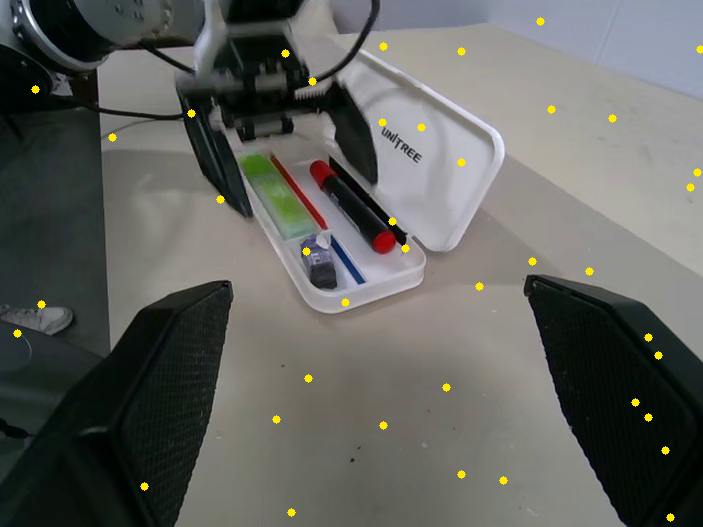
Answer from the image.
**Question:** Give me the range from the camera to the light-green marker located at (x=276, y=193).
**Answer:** 33.5 cm.

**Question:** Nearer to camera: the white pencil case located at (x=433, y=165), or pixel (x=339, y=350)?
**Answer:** Pixel (x=339, y=350).

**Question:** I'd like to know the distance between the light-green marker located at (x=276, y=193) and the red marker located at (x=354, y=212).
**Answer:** 6.8 cm.

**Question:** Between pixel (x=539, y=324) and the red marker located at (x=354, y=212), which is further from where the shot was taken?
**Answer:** The red marker located at (x=354, y=212).

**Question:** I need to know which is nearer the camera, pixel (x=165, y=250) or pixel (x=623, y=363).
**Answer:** Pixel (x=623, y=363).

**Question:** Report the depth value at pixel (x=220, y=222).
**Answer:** 32.8 cm.

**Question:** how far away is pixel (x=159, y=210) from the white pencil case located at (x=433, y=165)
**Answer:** 21.5 cm.

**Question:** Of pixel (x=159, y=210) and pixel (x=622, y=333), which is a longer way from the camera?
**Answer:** Pixel (x=159, y=210).

